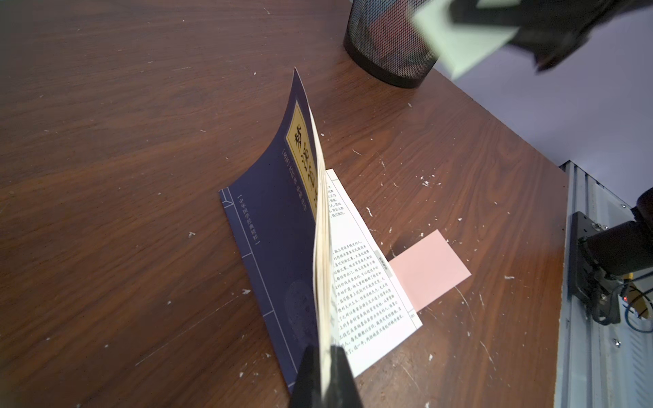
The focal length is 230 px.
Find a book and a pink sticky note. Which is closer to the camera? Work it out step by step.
Book: at (318, 244), depth ≈ 9.6 cm
Pink sticky note: at (429, 268), depth ≈ 24.9 cm
Depths: 9.6 < 24.9
Answer: book
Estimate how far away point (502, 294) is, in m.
0.265
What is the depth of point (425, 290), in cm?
23.4
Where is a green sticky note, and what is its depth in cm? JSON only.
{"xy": [470, 40], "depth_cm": 15.0}
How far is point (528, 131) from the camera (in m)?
0.547
